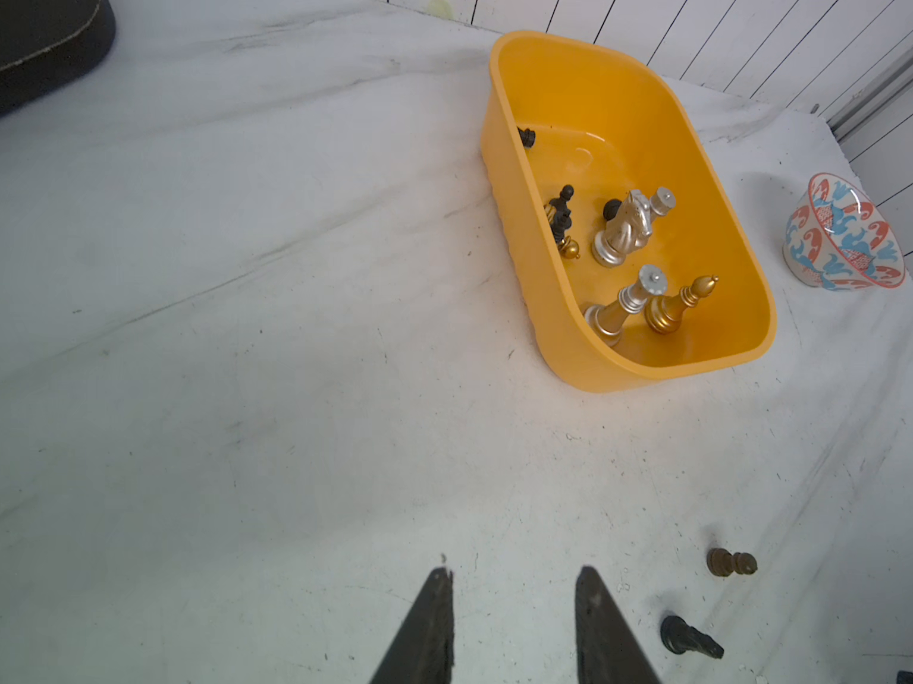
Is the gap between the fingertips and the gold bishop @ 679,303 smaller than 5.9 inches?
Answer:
no
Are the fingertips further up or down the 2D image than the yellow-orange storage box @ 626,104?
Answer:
down
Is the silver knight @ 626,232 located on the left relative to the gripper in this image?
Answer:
no
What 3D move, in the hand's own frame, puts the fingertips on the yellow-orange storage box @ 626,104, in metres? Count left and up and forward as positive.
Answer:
[-0.101, 0.113, 0.327]
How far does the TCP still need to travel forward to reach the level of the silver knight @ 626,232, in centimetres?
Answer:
23.0
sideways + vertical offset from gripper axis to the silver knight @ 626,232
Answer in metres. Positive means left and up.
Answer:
[-0.086, 0.034]
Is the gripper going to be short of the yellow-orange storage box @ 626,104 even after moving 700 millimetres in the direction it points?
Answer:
no
